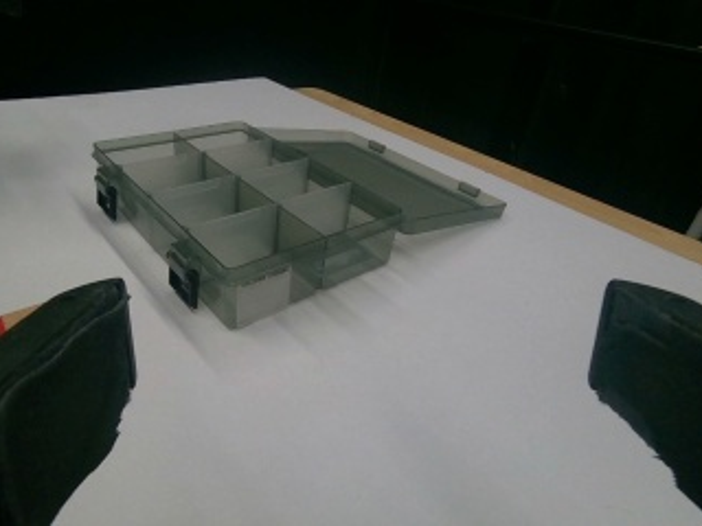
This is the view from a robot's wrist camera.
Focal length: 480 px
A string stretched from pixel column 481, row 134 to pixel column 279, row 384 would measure 1.475 meters.
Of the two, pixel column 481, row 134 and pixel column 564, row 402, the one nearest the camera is pixel column 564, row 402.
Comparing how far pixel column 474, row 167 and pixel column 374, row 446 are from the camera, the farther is pixel column 474, row 167.
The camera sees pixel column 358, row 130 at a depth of 0.569 meters.
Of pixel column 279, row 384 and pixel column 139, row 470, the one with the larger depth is pixel column 279, row 384.
